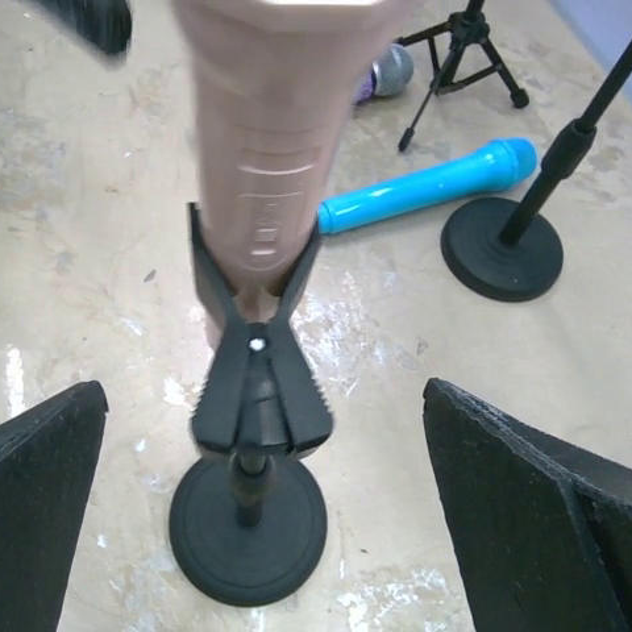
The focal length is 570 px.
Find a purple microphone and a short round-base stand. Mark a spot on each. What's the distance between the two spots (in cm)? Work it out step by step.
Purple microphone: at (393, 69), depth ≈ 58.4 cm
Short round-base stand: at (249, 526), depth ≈ 38.5 cm
Difference in the image plane ≈ 42.2 cm
Depth difference = 58.4 - 38.5 = 19.9 cm
Distance = √(difference in the image plane² + depth difference²) = √(42.2² + 19.9²) = 46.7 cm
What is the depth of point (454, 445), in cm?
12.5
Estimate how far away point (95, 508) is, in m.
0.402
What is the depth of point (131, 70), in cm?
62.5
